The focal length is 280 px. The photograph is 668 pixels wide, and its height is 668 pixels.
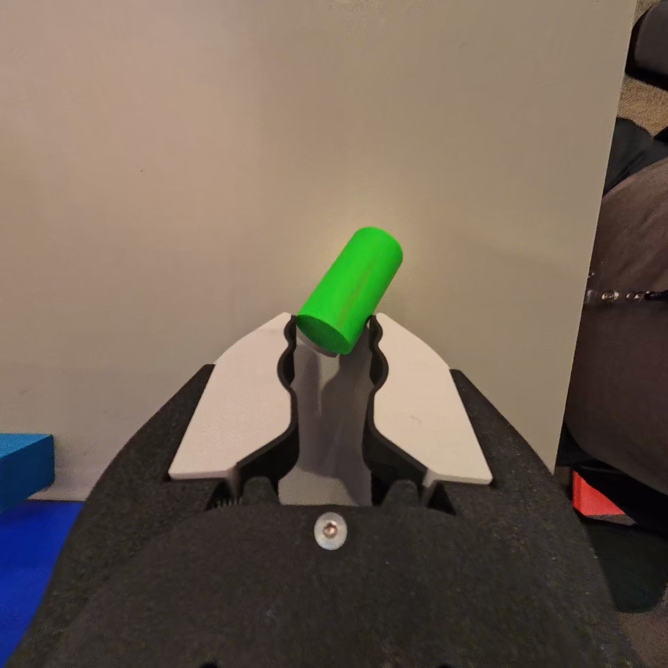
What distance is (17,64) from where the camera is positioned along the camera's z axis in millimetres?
154

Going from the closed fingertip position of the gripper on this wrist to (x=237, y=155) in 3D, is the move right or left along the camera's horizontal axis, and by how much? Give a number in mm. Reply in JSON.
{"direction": "left", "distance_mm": 55}

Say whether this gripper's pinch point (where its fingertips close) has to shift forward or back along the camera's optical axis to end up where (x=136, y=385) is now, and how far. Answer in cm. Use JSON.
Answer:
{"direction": "forward", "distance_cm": 2.5}

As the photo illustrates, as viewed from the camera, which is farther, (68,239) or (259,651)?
(68,239)

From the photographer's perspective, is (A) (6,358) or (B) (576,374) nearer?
(A) (6,358)

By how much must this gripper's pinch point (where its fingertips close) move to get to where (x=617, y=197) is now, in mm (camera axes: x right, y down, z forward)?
(266, -120, 118)

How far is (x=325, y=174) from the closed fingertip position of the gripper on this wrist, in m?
0.09

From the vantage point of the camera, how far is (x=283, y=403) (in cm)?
7.9

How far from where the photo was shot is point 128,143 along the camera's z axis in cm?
15.9

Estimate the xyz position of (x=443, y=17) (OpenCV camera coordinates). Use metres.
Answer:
(0.064, -0.184, 0.163)

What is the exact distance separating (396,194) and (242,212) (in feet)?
0.30

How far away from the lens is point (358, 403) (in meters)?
0.18

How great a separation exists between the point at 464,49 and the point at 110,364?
280 mm

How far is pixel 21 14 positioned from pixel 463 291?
0.954 ft

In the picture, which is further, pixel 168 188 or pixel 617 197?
pixel 617 197

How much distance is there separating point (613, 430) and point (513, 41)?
0.31 metres

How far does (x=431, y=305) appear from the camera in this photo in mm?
175

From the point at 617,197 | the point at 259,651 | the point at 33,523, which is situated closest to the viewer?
the point at 259,651

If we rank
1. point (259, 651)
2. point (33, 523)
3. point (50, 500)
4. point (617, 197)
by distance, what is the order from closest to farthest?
1. point (259, 651)
2. point (33, 523)
3. point (50, 500)
4. point (617, 197)

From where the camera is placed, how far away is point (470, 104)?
0.17 metres

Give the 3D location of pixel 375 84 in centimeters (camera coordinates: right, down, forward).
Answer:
(2.4, -14.6, 16.4)

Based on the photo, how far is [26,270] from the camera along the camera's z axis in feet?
0.53

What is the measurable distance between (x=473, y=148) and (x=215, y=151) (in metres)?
0.15

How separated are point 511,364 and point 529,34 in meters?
0.20

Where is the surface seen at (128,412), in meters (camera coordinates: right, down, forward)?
(-0.125, 0.048, 0.170)

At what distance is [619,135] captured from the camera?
0.962 feet

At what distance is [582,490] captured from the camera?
3.115ft
